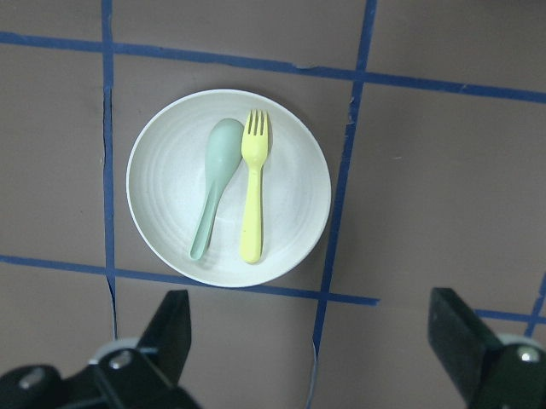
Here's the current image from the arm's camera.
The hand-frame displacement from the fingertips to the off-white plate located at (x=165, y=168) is 13.3 cm left, 2.2 cm up and 25.2 cm forward.
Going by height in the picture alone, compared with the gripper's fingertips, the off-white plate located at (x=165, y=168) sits higher.
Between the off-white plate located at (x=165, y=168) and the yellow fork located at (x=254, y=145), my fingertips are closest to the yellow fork.
